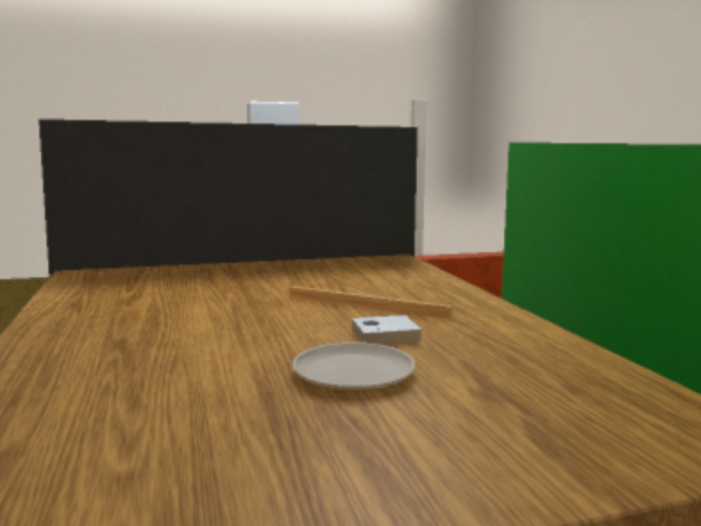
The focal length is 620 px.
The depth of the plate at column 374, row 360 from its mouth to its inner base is 10 mm.
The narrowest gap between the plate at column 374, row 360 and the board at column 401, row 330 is 26 mm.
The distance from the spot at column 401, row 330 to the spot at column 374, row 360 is 84 mm.
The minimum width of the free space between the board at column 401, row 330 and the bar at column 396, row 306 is 69 mm.
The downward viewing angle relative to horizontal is 11°.
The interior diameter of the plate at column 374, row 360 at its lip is 130 mm.
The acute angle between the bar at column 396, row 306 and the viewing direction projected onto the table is 64°.
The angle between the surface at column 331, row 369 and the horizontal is 0°.
